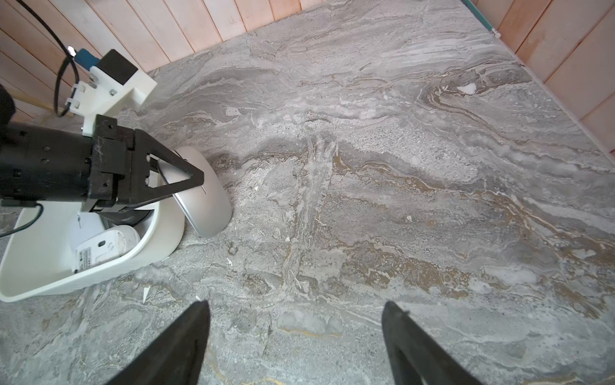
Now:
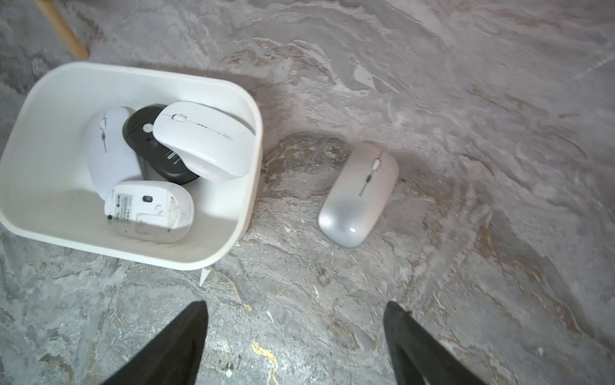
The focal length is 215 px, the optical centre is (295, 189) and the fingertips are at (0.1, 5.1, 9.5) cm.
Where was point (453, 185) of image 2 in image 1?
[306, 141]
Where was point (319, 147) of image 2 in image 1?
[212, 164]
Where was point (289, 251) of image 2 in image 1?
[204, 242]
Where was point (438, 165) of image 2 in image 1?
[292, 135]
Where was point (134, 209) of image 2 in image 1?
[92, 256]
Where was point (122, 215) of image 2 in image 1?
[85, 265]
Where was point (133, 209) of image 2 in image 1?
[92, 256]
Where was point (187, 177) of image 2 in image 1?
[137, 217]
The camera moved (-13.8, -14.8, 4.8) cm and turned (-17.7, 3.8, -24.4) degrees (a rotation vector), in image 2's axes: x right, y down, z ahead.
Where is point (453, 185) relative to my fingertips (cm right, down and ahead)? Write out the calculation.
In image 1: (306, 141)
Lens distortion: small
With the camera's turn undone = (306, 141) rotated by (17.7, -3.8, 24.4) degrees = (329, 73)
Disparity in x = 329 - 453 = -124 px
Pixels from centre = 329 - 295 = 34 px
Depth = (focal length * move right - pixels from centre * move ahead) / disparity = (215 * (-13.8) - 34 * 4.8) / (-124) = (-2967 - 163.2) / (-124) = -3130.2 / (-124) = 25.2 cm
Right of the camera = (x - centre x) * depth / focal length = (453 - 295) * 25.2 / 215 = 18.5 cm
Down from the camera = (y - centre y) * depth / focal length = (185 - 189) * 25.2 / 215 = -0.5 cm
From the fingertips = (right, down, depth) - fingertips = (18.5, -0.5, 25.2) - (0.1, 5.1, 9.5) = (18.4, -5.6, 15.7) cm
Between the fingers? no
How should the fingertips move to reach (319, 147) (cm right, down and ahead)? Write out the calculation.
In image 1: (212, 164)
Lens distortion: small
With the camera's turn undone = (212, 164) rotated by (17.7, -3.8, 24.4) degrees = (220, 50)
Disparity in x = 220 - 319 = -99 px
Pixels from centre = 220 - 295 = -75 px
Depth = (focal length * move right - pixels from centre * move ahead) / disparity = (215 * (-13.8) - (-75) * 4.8) / (-99) = (-2967 - (-360)) / (-99) = -2607 / (-99) = 26.3 cm
Right of the camera ~ 3.0 cm
Down from the camera ~ -4.9 cm
From the fingertips = (right, down, depth) - fingertips = (3.0, -4.9, 26.3) - (0.1, 5.1, 9.5) = (2.9, -10.0, 16.8) cm
Between the fingers? no
